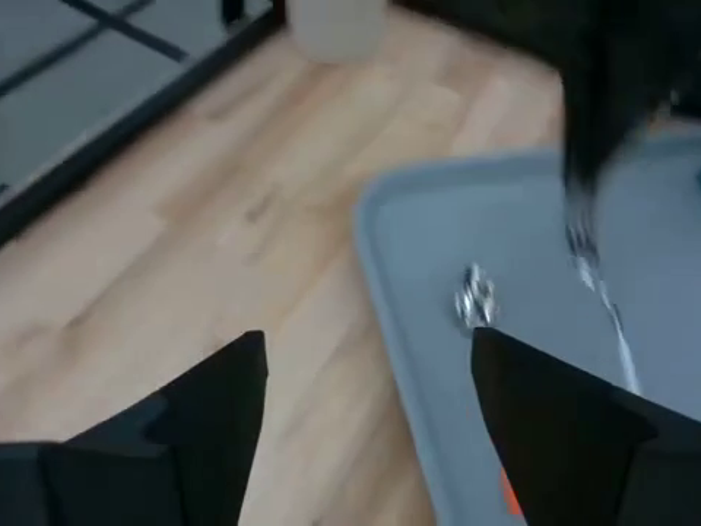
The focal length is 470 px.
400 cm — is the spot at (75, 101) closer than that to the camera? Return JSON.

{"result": true}

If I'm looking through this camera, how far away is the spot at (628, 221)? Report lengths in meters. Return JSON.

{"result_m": 0.442}

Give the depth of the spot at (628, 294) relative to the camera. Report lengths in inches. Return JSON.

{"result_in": 15.7}

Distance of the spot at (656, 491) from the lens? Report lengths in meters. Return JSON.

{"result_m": 0.056}

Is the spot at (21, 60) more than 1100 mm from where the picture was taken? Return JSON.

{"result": true}

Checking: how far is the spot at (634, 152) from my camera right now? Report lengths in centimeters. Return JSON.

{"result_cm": 48.3}

